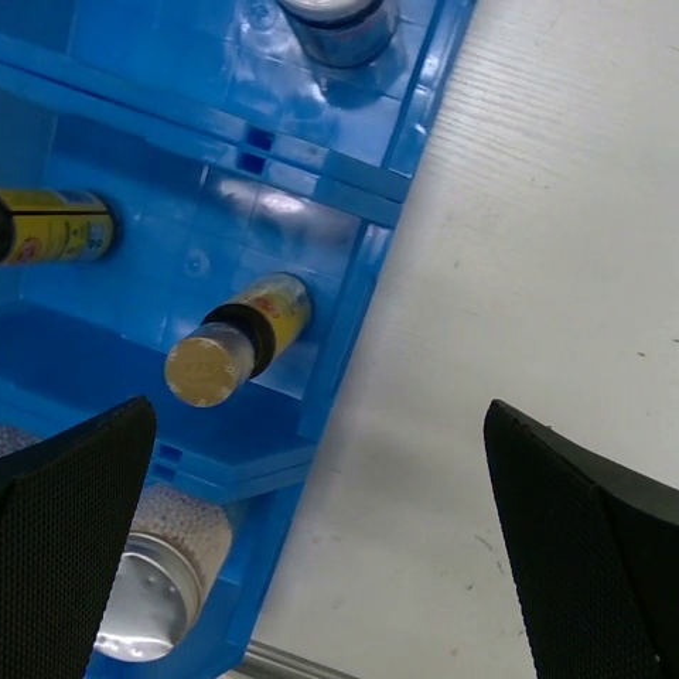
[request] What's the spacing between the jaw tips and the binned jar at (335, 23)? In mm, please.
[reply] Approx. 186 millimeters.
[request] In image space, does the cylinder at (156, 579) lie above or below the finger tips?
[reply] Below.
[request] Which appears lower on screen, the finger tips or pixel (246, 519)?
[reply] Pixel (246, 519).
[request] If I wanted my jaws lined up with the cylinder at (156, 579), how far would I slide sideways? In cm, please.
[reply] Left: 7.2 centimeters.
